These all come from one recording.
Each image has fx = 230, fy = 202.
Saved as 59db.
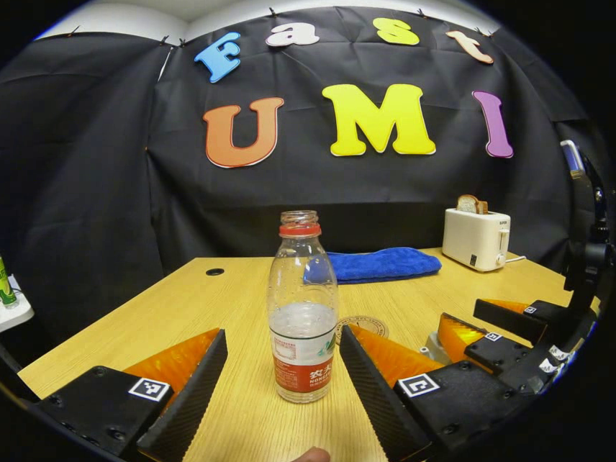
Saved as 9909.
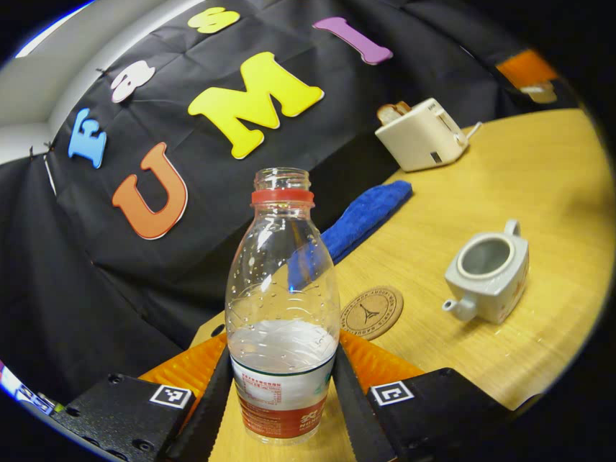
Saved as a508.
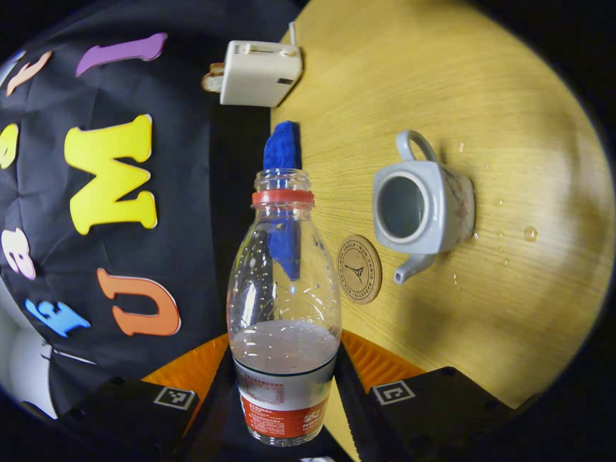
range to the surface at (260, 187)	9.9 cm
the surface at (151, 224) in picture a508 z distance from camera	49.3 cm
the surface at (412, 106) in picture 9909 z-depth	56.5 cm
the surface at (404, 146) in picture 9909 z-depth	49.6 cm
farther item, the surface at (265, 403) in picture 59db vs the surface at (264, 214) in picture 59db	the surface at (264, 214) in picture 59db
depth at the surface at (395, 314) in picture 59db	34.0 cm
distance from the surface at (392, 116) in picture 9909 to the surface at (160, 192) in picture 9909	68.2 cm
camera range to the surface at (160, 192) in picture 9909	55.5 cm
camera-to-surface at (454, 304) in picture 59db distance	33.9 cm
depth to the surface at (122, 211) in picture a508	45.7 cm
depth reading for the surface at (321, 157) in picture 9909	57.7 cm
